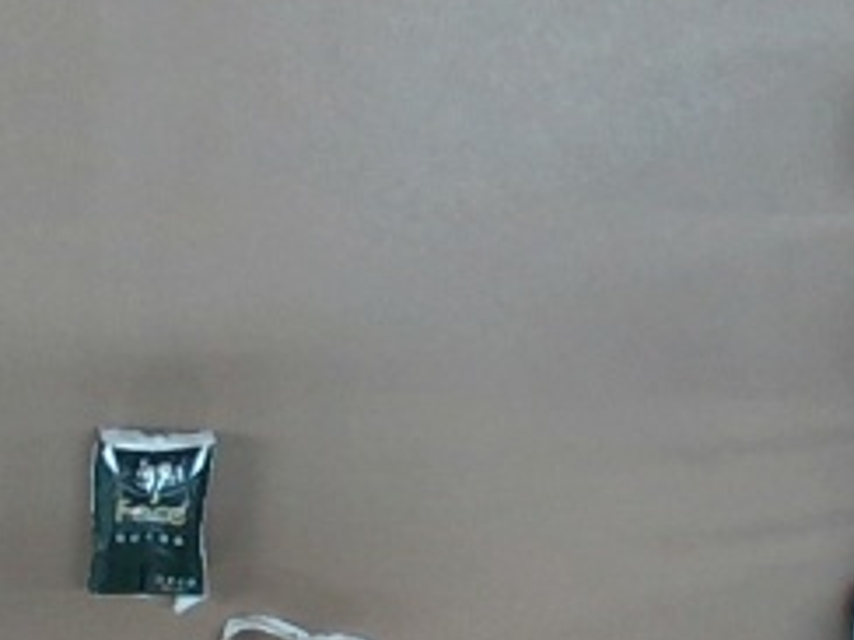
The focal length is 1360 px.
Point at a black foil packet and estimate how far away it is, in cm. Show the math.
Location: (148, 477)
Endpoints: (144, 597), (155, 433)
Size in the image = √((155 - 144)² + (597 - 433)²) = 164 px
Real size ≈ 7.4 cm
Depth = focal length · real size / size in the image = 1360 · 7.4 / 164 = 61.4 cm
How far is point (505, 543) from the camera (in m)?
0.64
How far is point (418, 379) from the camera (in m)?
0.63
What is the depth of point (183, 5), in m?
0.60
